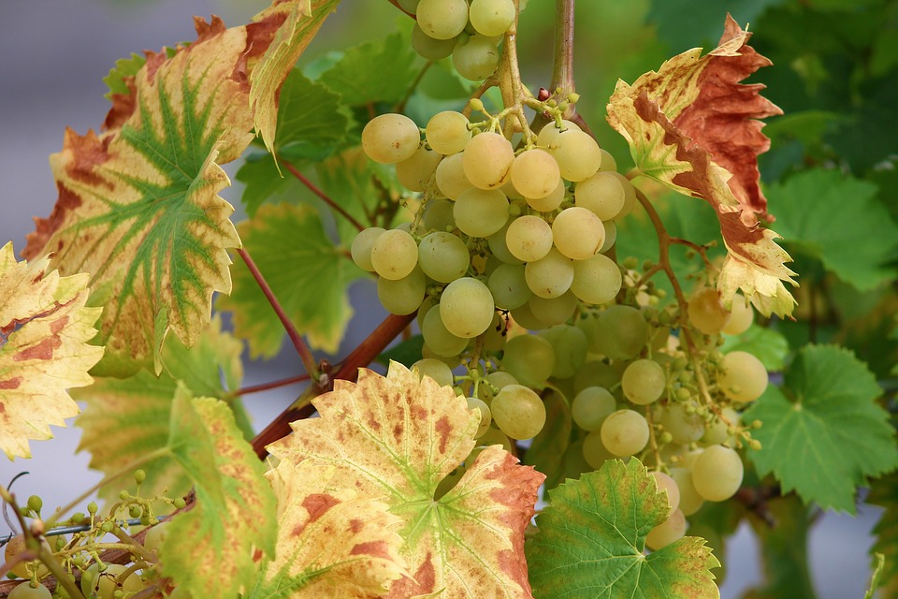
depth at the vine leaf at pixel column 712, row 153: 36.6cm.
the reddish vine stem at pixel column 282, row 315 distance from viewpoint: 38.9cm.
camera-to-green grape at pixel column 390, row 138 distance: 35.1cm.
pixel column 592, row 493 distance to camera: 34.5cm.
depth to pixel column 11, row 363: 32.0cm.
pixel column 425, row 269 camera range: 34.8cm.
